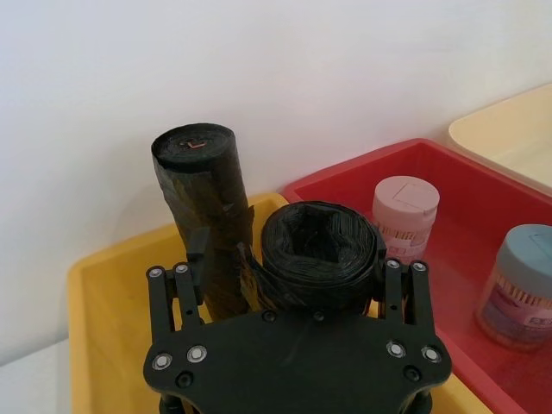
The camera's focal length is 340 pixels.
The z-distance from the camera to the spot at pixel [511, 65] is 40.1 cm.
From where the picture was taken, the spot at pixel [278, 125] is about 30.4 cm away.
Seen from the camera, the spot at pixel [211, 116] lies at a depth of 27.1 cm.
